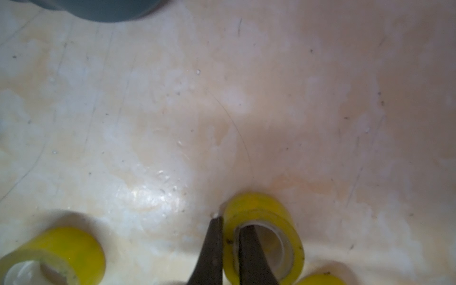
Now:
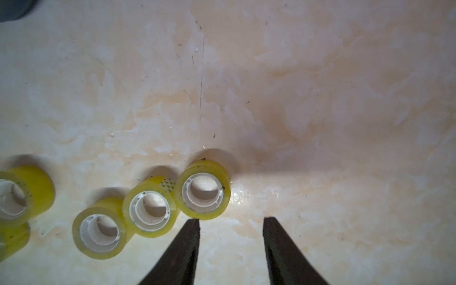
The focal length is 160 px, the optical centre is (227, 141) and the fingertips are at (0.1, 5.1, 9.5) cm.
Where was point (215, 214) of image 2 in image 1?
out of view
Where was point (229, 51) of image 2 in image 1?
[409, 144]
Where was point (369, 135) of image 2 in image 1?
out of view
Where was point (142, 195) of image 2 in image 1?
out of view
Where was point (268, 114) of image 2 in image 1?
[431, 237]
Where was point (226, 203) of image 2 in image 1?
out of view
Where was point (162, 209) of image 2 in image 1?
out of view
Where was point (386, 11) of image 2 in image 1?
out of view
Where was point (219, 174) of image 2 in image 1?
out of view
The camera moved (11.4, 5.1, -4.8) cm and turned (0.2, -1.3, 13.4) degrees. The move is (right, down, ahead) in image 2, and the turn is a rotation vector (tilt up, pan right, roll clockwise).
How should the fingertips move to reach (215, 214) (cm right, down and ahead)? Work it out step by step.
Match in image 1: out of view, so can't triangulate
Depth ≈ 14.5 cm
Right of the camera ≈ -1.1 cm
Down from the camera ≈ 6.2 cm
From the fingertips = (right, down, depth) - fingertips = (-1.1, 6.2, 14.5) - (0.1, 5.1, 9.5) = (-1.2, 1.1, 5.0) cm
Between the fingers? no
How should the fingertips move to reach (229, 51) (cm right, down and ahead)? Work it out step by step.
Match in image 1: (409, 144)
Lens distortion: small
With the camera's turn undone = (409, 144) rotated by (-0.2, 1.3, -13.4) degrees = (413, 101)
Parallax in x = 413 - 229 = 184 px
Pixels from centre = 413 - 227 = 186 px
Depth = (focal length * move right - pixels from centre * move ahead) / parallax = (160 * 11.4 - 186 * (-4.8)) / 184 = (1824 - (-892.8)) / 184 = 2716.8 / 184 = 14.8 cm
Right of the camera ≈ 0.1 cm
Down from the camera ≈ -7.7 cm
From the fingertips = (right, down, depth) - fingertips = (0.1, -7.7, 14.8) - (0.1, 5.1, 9.5) = (0.0, -12.8, 5.3) cm
Between the fingers? no
